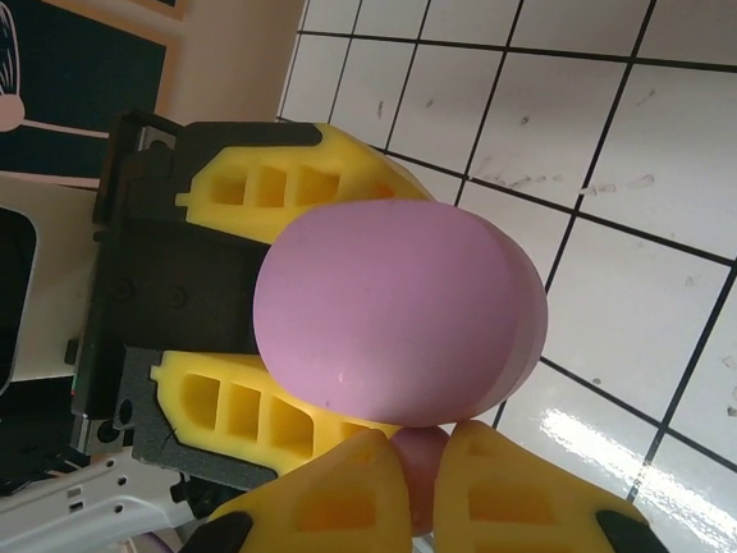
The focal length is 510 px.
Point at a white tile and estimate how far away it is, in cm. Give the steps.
Pixel: (697, 137)
Endpoints: (663, 235), (723, 73)
Size in pixels = sqrt((723 - 663)**2 + (235 - 73)**2) = 173 px
Real size ~ 9.4 cm
Depth = focal length * real size / size in pixels = 510 * 9.4 / 173 = 27.7 cm
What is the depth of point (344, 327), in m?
0.09
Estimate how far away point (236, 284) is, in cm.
15.7
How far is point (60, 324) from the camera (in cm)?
13.2
